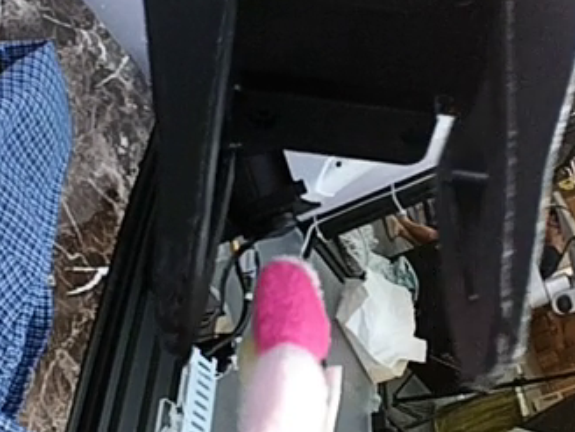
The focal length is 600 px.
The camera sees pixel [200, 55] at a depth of 10 centimetres.
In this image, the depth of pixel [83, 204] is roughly 49 centimetres.
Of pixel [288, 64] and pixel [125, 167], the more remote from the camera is pixel [125, 167].
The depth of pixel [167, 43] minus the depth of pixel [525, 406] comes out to -361 centimetres.
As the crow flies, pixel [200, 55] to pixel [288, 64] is 5 centimetres.
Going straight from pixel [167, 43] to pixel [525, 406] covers 417 centimetres.
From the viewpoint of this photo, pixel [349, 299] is 91 centimetres away.
